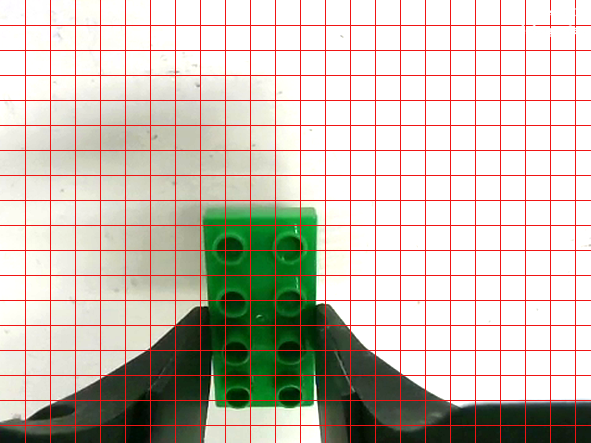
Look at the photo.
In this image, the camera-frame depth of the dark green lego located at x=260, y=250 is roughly 13.4 cm.
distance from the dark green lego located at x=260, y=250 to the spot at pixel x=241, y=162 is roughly 3.5 cm
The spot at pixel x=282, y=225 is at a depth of 13.2 cm.
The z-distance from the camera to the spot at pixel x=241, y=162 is 15.6 cm.
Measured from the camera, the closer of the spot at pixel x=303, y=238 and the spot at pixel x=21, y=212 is the spot at pixel x=303, y=238.
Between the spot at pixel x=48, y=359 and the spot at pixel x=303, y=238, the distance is 11.3 cm.
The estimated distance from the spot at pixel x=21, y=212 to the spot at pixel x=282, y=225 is 9.0 cm.
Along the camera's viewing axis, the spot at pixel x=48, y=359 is 17.5 cm out.
